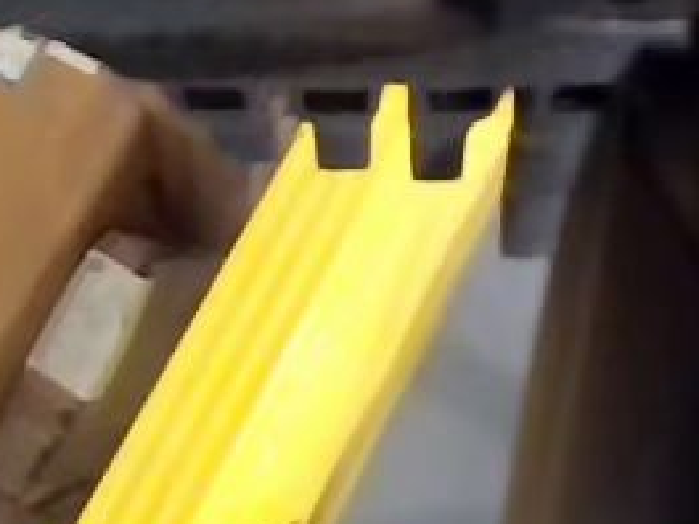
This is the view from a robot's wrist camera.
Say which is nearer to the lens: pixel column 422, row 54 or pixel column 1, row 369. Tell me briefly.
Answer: Going with pixel column 422, row 54.
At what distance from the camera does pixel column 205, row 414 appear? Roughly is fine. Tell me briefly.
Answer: Roughly 332 millimetres from the viewpoint.
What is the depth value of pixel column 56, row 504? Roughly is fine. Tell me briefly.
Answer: About 594 millimetres from the camera.
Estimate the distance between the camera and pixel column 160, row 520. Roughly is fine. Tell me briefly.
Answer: 335 millimetres or so.
